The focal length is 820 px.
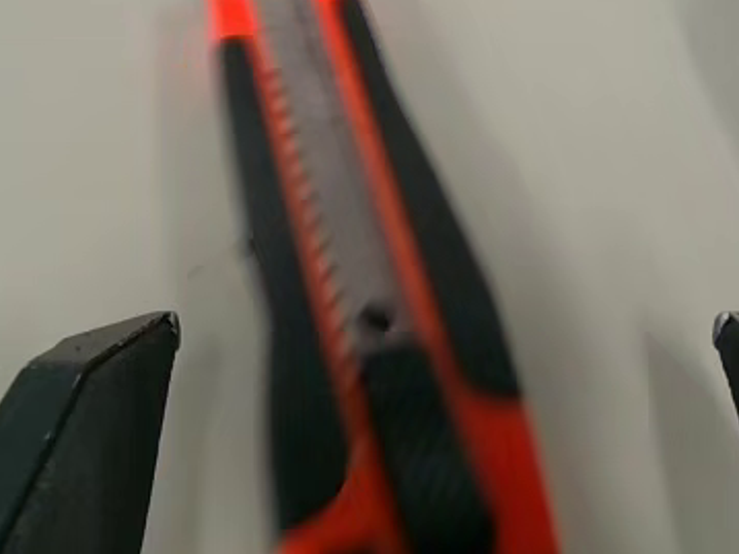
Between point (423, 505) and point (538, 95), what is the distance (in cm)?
8.7

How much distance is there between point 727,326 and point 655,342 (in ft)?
0.100

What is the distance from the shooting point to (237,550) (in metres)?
0.114

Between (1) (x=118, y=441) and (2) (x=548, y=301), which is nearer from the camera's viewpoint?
(1) (x=118, y=441)

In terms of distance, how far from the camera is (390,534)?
0.333 ft

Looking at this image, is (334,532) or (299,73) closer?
(334,532)

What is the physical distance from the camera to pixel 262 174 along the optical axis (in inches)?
5.21

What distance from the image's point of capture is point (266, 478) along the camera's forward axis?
119 millimetres

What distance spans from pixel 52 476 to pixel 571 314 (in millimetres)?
91

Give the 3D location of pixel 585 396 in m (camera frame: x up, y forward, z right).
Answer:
(-0.019, 0.127, 0.034)

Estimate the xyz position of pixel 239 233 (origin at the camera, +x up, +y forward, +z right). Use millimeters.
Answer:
(7, 139, -22)

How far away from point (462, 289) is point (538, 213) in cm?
3.1

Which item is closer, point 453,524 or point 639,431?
point 453,524

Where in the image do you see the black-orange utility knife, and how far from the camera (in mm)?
(388, 361), 113 mm

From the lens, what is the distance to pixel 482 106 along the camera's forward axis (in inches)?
6.09

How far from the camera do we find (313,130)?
13.6 centimetres

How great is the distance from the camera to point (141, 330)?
9.4 centimetres

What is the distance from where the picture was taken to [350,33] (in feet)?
0.481
